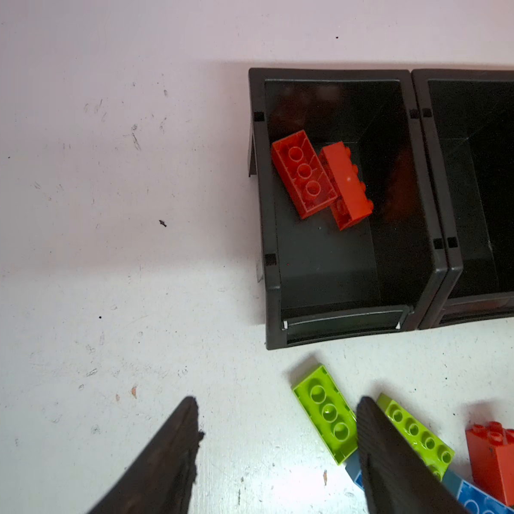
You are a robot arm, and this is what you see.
Before grasping, the arm should get the blue lego at <461, 488> into the image centre. Should the camera yaw right or left?
right
If the screen darkens row by row starting at the bottom, which of the stud-up lime brick at <319, 395> or the blue lego at <461, 488> goes dark first?
the blue lego
If a level laser beam moves downward across the image from its top, which of the blue lego at <461, 488> or the stud-up lime brick at <319, 395> does it cross first?
the stud-up lime brick
